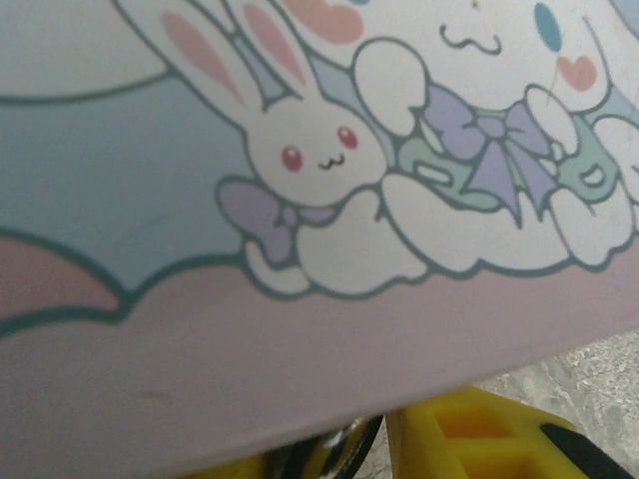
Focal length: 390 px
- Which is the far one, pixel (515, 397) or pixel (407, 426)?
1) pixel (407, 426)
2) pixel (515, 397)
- 2) pixel (515, 397)
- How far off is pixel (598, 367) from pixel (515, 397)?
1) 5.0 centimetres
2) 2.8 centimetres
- 1) 5.0 centimetres
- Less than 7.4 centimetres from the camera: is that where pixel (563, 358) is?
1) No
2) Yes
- 1) No
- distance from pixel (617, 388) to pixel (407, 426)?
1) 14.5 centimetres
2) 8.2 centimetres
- 1) 14.5 centimetres
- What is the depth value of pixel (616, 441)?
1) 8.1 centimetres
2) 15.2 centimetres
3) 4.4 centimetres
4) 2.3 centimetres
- 2) 15.2 centimetres
